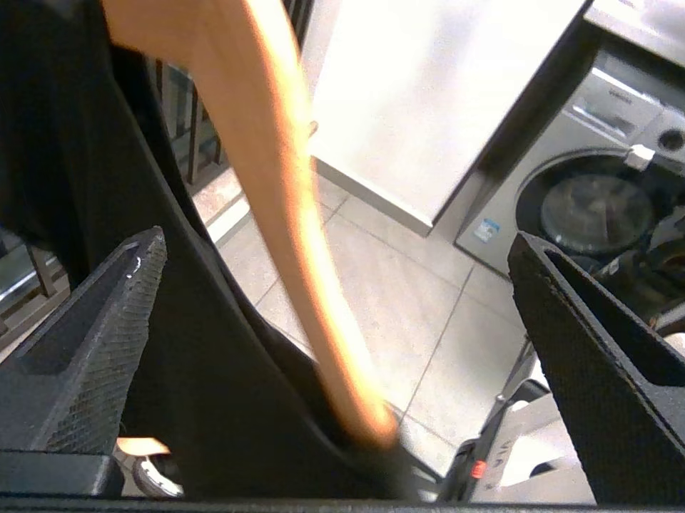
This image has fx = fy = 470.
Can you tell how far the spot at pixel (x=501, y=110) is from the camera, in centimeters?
146.3 centimeters

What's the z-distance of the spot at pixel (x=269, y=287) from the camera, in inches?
63.3 inches

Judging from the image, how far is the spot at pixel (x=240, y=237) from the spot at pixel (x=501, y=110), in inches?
37.8 inches

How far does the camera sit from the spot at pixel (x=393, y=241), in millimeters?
1934 millimeters

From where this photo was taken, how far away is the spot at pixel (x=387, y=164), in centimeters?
177.8 centimeters

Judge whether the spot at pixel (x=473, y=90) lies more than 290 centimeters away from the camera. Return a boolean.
False

